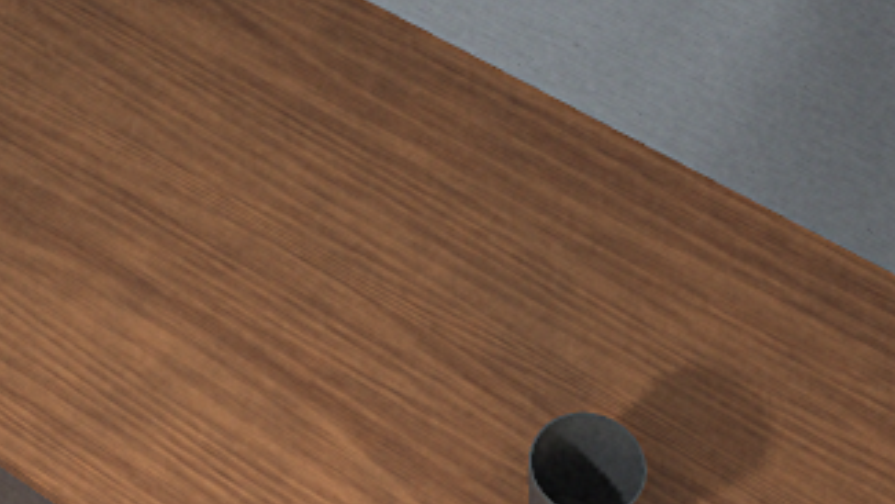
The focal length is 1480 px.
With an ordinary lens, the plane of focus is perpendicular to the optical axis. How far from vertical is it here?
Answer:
Approx. 56°.
